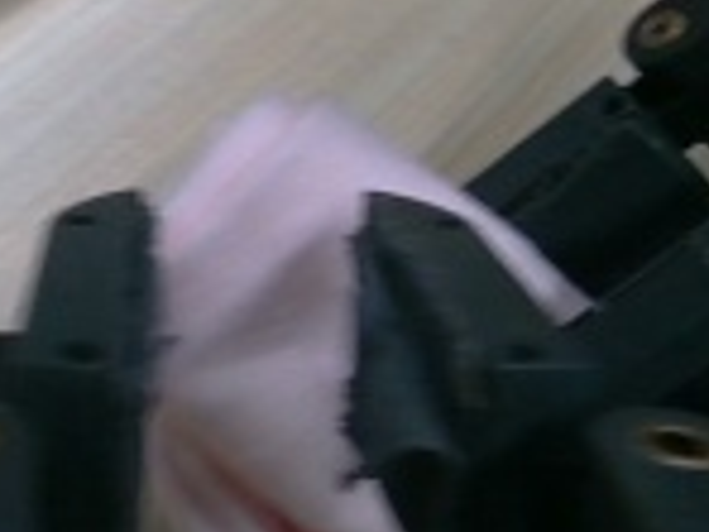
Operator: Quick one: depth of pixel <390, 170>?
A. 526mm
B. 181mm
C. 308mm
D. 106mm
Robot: D
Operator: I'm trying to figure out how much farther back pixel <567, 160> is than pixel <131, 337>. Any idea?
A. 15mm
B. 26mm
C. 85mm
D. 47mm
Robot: D
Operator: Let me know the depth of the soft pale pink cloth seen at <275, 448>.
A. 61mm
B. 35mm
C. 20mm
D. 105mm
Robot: D
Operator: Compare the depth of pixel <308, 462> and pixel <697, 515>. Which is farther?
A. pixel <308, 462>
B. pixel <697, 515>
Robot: A
